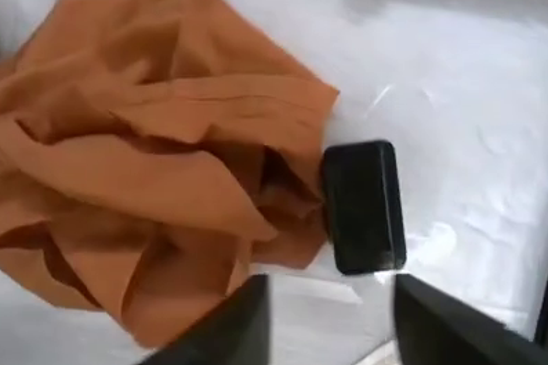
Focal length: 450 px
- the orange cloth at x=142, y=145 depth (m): 0.228
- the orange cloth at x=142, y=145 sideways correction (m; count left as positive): +0.088
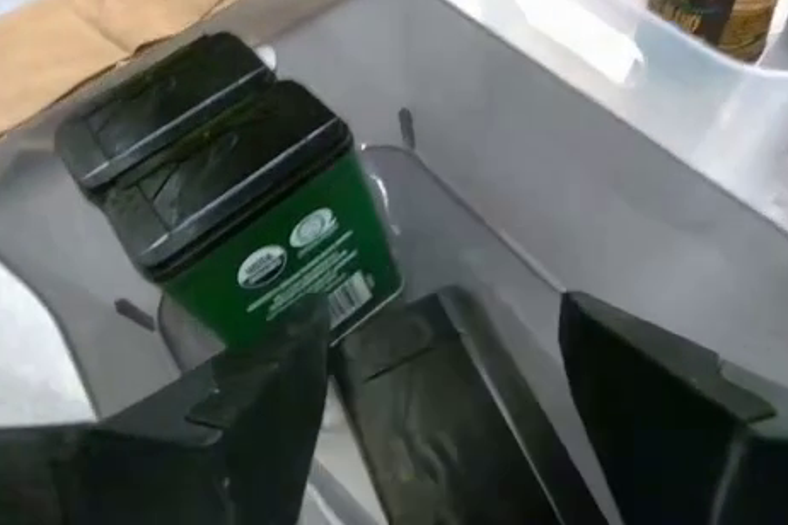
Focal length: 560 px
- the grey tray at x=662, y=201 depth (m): 0.205
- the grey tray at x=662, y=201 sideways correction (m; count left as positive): -0.087
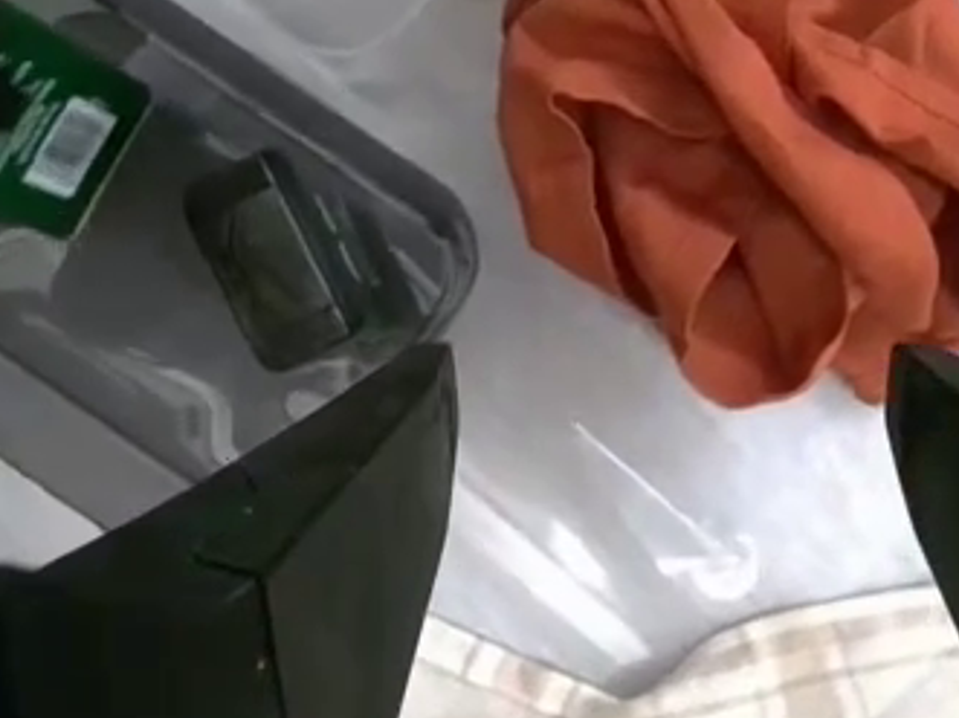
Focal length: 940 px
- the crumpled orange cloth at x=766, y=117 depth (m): 0.283
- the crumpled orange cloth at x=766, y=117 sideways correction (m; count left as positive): -0.040
